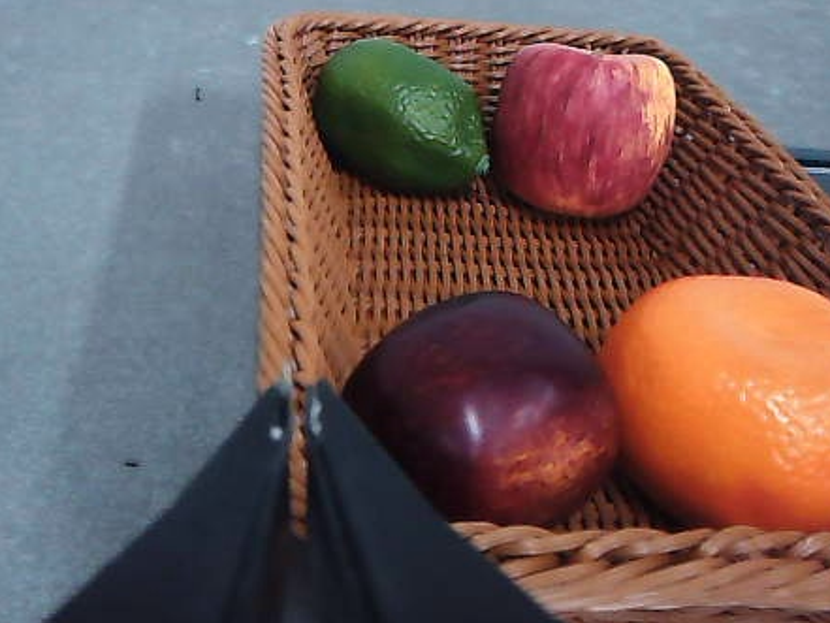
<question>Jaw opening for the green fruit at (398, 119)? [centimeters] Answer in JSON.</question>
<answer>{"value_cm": 5.7}</answer>
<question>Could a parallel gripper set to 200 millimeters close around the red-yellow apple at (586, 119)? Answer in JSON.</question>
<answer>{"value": true}</answer>
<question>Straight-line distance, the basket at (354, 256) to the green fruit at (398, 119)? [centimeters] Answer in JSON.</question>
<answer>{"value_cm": 5.9}</answer>
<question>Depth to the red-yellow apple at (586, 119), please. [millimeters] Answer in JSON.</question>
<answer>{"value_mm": 328}</answer>
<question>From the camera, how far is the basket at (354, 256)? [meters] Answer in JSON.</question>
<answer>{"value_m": 0.334}</answer>
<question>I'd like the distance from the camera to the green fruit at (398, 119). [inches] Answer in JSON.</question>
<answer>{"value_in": 13.6}</answer>
